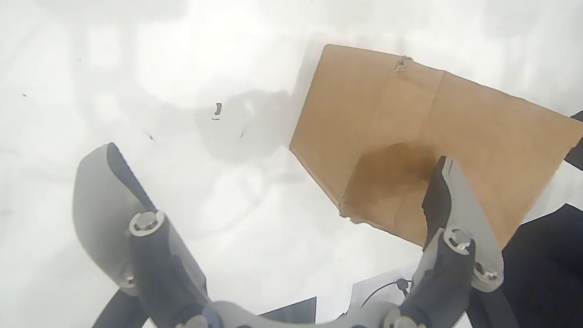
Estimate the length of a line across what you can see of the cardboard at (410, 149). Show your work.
Physical span ≈ 13.5 cm
Edges: (302, 110), (537, 196)
Span in pixels = √((537 - 302)² + (196 - 110)²) = 250 px
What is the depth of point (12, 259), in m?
0.168
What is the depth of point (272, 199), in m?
0.221
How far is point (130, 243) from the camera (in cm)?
7.0
